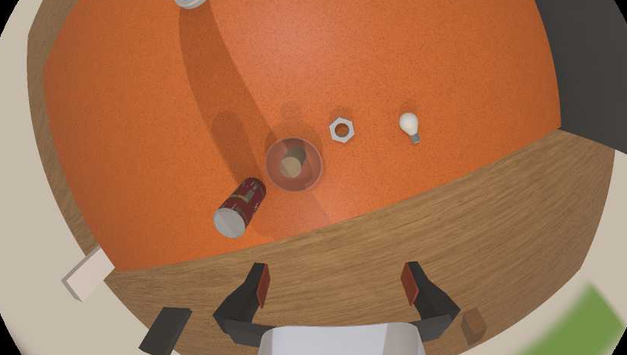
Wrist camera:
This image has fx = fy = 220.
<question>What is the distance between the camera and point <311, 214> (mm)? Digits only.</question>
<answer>432</answer>
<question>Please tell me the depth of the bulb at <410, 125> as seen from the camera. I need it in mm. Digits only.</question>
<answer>326</answer>
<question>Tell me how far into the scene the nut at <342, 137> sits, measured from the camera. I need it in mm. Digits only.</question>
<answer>355</answer>
